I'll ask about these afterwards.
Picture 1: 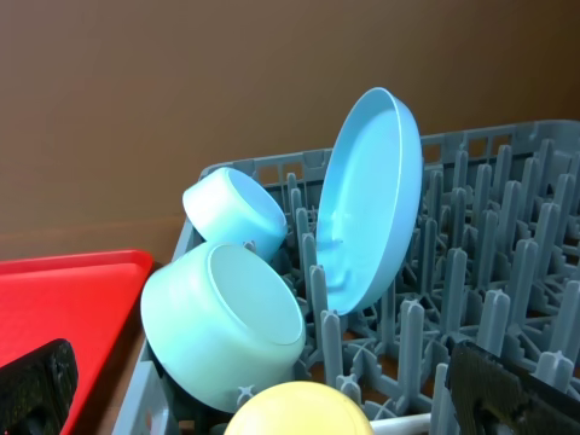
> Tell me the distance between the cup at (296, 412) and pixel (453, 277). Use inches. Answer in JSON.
{"estimate_in": 7.8}
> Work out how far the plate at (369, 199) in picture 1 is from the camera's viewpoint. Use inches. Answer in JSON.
{"estimate_in": 14.3}
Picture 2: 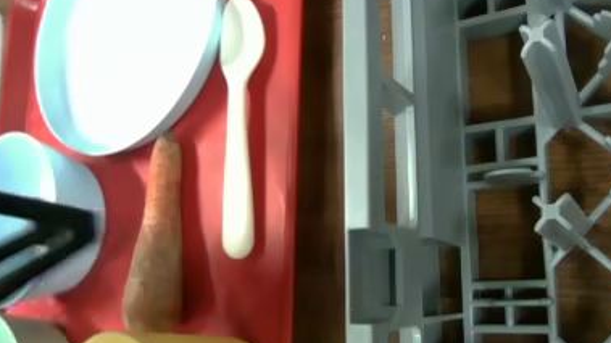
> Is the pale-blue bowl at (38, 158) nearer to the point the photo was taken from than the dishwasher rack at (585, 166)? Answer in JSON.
{"estimate": false}
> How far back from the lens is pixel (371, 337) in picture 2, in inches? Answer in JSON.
{"estimate_in": 6.1}
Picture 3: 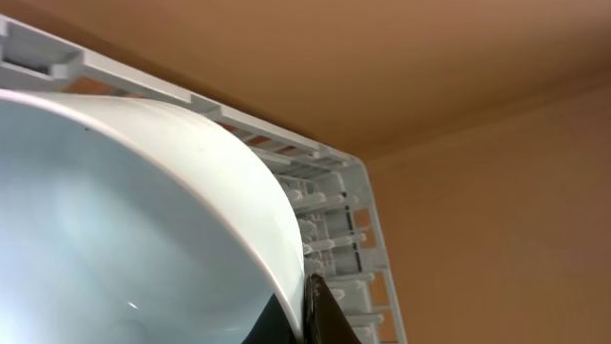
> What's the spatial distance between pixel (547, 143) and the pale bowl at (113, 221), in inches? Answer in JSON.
{"estimate_in": 25.3}
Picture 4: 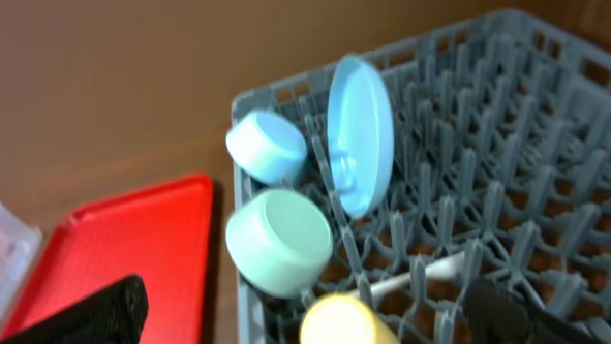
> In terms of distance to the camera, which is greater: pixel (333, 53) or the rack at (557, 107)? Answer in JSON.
{"estimate": "pixel (333, 53)"}
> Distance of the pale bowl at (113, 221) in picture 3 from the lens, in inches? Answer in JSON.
{"estimate_in": 5.2}
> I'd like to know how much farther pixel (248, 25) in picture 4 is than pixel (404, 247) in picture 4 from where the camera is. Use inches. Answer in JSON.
{"estimate_in": 7.4}
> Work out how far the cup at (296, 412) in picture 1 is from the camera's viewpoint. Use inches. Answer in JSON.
{"estimate_in": 5.9}
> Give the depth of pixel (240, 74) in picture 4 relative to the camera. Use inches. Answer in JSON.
{"estimate_in": 24.2}
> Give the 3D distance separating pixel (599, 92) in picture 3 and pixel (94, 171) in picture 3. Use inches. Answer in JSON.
{"estimate_in": 27.4}
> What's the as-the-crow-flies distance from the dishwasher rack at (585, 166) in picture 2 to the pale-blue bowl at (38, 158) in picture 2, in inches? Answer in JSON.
{"estimate_in": 13.4}
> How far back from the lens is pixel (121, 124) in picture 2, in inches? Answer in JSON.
{"estimate_in": 15.4}
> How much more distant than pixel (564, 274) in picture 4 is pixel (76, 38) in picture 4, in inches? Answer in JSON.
{"estimate_in": 8.9}
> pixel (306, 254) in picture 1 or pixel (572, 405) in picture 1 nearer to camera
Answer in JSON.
{"estimate": "pixel (572, 405) in picture 1"}
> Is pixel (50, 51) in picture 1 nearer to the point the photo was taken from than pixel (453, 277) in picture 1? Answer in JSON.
{"estimate": false}
